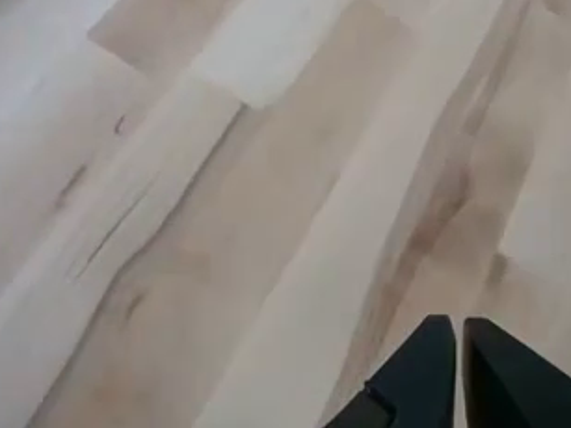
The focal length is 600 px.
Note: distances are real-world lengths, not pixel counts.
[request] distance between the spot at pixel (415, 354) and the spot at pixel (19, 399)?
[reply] 0.200 meters
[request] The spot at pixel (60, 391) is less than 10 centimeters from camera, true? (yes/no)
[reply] no
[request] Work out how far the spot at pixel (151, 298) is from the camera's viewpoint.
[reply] 0.262 meters
